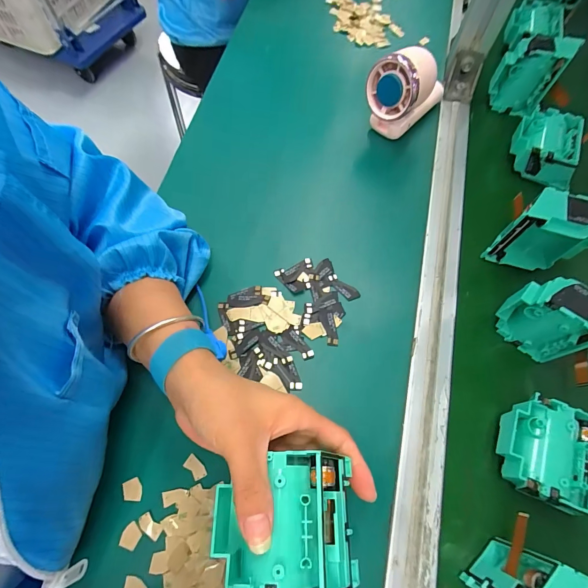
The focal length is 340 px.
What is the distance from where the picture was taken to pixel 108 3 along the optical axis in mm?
1484

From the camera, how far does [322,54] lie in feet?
1.739

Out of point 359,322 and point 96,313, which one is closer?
point 96,313

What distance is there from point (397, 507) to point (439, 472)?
1.82 inches

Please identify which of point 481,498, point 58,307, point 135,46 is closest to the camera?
point 58,307

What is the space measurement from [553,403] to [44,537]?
14.43 inches

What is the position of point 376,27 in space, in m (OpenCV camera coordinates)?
(0.122, -0.389, 0.539)

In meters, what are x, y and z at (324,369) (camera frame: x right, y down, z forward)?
(0.028, 0.071, 0.309)

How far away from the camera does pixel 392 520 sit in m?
0.257

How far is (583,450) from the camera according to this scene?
25.7 cm

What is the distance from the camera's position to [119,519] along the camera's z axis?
0.255m

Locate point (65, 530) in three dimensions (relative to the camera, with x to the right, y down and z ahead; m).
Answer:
(-0.141, 0.146, 0.199)

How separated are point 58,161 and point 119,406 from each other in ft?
0.636

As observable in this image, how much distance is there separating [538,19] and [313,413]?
631mm

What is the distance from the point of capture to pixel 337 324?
32.6 cm

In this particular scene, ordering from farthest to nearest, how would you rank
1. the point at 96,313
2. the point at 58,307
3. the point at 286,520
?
the point at 96,313 > the point at 58,307 > the point at 286,520

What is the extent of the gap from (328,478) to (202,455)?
0.128 metres

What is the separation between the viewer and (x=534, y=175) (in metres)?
0.411

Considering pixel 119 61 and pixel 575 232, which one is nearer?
pixel 575 232

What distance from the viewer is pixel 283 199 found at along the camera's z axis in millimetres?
622

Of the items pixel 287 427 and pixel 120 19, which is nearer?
pixel 287 427

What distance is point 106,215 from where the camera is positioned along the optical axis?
26.7 centimetres

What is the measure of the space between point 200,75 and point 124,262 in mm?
765
